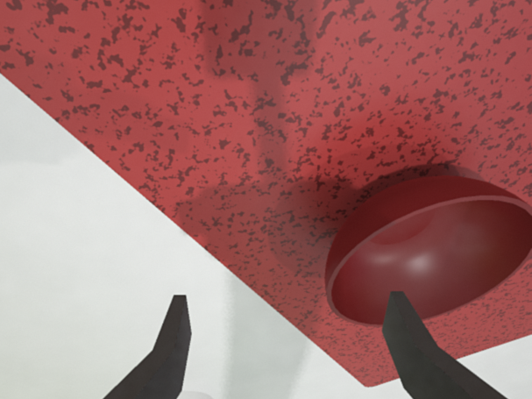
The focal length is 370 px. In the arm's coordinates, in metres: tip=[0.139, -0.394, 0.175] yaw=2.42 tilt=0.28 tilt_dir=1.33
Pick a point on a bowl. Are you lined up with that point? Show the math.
Bowl: at (427, 247)
Going straight down, the gripper lands at: (246, 134)
Error right in the picture ≈ 0.135 m
Error up in the picture ≈ -0.110 m
Picture right, in the arm's axes = (cos(yaw), sin(yaw)) = (cos(2.42), sin(2.42)) = (-0.751, 0.661)
Picture up, in the arm's axes = (-sin(yaw), cos(yaw)) = (-0.661, -0.751)
Move = error right × picture right + error up × picture up = 0.135 × (-0.751, 0.661) + (-0.110) × (-0.661, -0.751) = (-0.029, 0.172) m
New position = tip + move = (0.139, -0.394) + (-0.029, 0.172) = (0.110, -0.222) m
Distance to move = √((-0.029)² + 0.172²) = 0.174 m
Lined up (within 0.02 m)? 0.174 ≥ 0.02, so no
